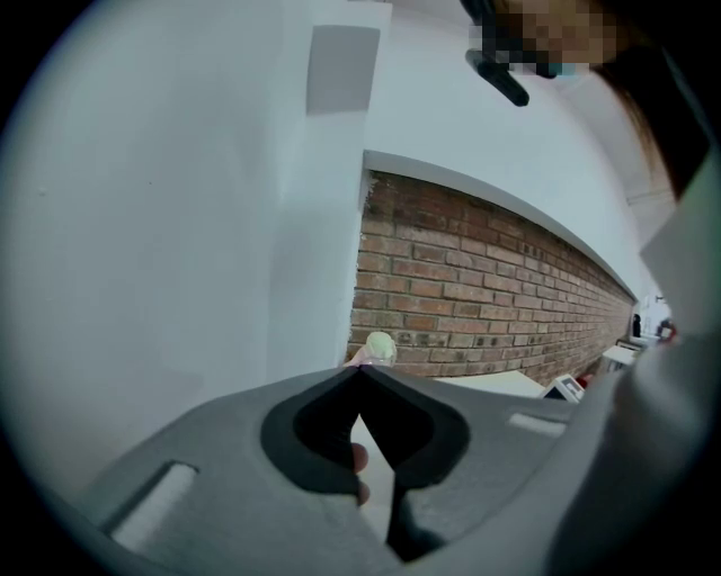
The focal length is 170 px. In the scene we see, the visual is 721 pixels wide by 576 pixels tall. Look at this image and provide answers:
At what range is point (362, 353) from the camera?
0.418 meters

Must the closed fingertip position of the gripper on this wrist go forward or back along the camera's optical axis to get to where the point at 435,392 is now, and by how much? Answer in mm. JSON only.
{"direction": "back", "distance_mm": 42}

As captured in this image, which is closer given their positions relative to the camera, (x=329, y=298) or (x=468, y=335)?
(x=329, y=298)

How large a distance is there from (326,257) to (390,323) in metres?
0.320

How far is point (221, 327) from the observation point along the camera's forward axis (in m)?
0.207

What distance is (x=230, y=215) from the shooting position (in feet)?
0.643

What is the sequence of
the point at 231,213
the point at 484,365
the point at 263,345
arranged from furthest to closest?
the point at 484,365 > the point at 263,345 > the point at 231,213

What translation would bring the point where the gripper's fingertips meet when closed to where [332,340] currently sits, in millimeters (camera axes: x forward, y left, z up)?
(213, 56, -56)

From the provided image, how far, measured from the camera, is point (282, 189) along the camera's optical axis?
0.300 meters

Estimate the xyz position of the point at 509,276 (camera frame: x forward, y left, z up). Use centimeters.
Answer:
(54.6, -60.9, 3.4)

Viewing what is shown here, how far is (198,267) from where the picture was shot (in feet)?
0.527

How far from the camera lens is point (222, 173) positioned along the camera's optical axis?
16.0cm

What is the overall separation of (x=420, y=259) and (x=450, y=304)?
0.613 ft

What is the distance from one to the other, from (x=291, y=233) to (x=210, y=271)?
0.166m

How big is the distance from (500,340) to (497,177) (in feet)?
1.981

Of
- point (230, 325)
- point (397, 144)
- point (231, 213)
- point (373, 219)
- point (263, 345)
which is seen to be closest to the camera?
point (231, 213)

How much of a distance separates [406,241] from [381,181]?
0.214 m

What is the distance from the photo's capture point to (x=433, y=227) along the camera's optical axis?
52.1cm

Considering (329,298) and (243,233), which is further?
(329,298)

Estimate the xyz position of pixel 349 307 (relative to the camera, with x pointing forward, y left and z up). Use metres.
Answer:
(0.507, 0.023, -0.069)

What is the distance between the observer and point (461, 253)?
52.9 centimetres

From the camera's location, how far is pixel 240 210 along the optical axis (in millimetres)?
213

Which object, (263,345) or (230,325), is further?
(263,345)

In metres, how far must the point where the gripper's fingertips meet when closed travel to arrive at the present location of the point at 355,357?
0.342

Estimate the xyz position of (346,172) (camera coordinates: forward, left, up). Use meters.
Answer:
(0.307, 0.022, 0.227)

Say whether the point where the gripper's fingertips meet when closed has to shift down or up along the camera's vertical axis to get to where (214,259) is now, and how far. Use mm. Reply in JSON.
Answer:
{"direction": "up", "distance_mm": 87}

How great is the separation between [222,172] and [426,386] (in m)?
0.297
